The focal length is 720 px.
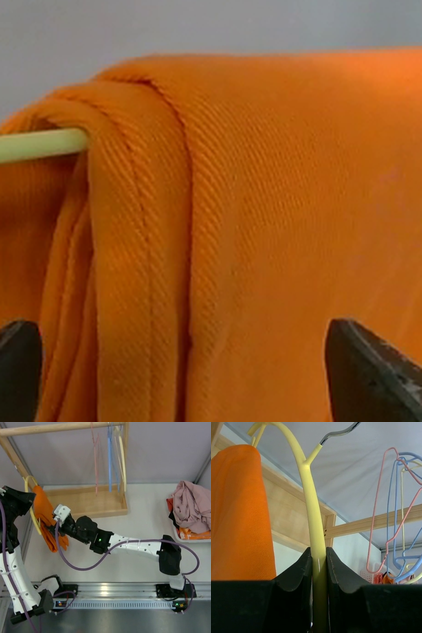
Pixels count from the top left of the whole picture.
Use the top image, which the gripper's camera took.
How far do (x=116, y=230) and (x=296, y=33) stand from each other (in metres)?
0.45

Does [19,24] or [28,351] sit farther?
[19,24]

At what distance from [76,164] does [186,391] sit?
61mm

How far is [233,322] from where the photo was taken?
0.553 feet

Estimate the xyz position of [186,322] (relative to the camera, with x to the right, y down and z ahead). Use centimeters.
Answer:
(-0.5, 2.4, 15.7)

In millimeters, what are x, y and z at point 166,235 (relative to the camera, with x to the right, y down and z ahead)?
(-9, 5, 143)

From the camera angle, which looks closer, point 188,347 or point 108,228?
point 108,228

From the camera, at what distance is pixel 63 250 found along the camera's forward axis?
0.491 feet

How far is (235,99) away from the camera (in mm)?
158

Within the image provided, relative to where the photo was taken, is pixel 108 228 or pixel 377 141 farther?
pixel 377 141

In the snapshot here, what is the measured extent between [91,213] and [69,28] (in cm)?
34.7

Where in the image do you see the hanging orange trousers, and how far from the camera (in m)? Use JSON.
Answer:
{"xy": [255, 270], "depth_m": 0.168}

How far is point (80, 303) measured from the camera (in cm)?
15.0

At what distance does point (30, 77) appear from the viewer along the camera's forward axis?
0.47 meters

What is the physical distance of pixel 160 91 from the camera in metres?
0.15

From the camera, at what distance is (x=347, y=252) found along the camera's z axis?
0.20m

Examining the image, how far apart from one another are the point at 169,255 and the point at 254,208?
0.03m

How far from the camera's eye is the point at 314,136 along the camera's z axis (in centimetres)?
17.8
